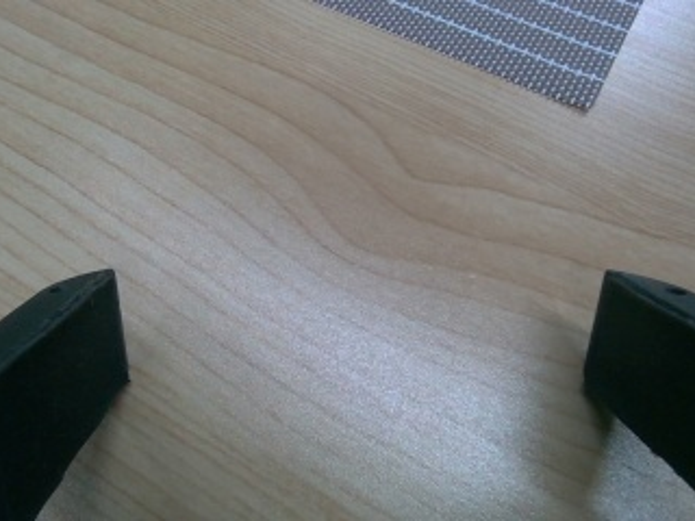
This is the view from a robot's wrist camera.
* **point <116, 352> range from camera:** 0.08 m
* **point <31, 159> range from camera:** 0.11 m
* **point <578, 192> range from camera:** 0.12 m
